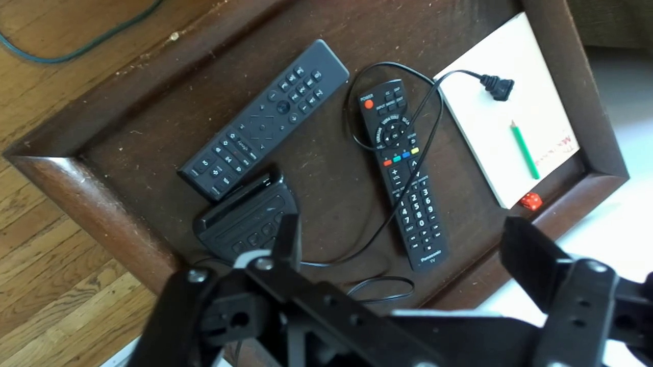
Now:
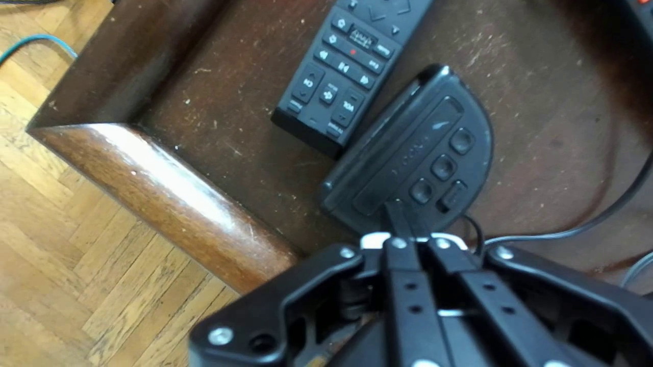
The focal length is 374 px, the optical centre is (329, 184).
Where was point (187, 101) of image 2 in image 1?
[121, 148]
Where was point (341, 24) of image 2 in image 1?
[232, 136]
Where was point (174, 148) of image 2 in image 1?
[104, 176]
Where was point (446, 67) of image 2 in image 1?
[282, 178]
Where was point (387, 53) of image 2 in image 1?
[255, 158]
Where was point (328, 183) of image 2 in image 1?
[204, 220]
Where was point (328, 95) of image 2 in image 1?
[216, 172]
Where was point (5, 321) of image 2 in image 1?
out of view
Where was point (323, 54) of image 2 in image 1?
[218, 149]
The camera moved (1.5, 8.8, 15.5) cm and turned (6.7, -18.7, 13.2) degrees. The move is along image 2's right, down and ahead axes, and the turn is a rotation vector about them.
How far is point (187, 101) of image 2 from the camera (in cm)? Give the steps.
Match in image 1: (121, 148)
Lens distortion: small
Corrected for the turn = (121, 148) rotated by (-6.7, 18.7, -13.2) degrees = (262, 223)
Disparity in y = 223 - 101 = 122 px
Pixels from centre = 223 - 184 = 39 px
Depth = (focal length · move down - pixels from centre · move ahead) / disparity = (374 · 8.8 - 39 · 15.5) / 122 = (3291.2 - 604.5) / 122 = 2686.7 / 122 = 22.0 cm
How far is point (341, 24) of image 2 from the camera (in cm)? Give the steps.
Match in image 1: (232, 136)
Lens distortion: small
Corrected for the turn = (232, 136) rotated by (-6.7, 18.7, -13.2) degrees = (352, 190)
Disparity in y = 190 - 24 = 166 px
Pixels from centre = 190 - 184 = 6 px
Depth = (focal length · move down - pixels from centre · move ahead) / disparity = (374 · 8.8 - 6 · 15.5) / 166 = (3291.2 - 93) / 166 = 3198.2 / 166 = 19.3 cm
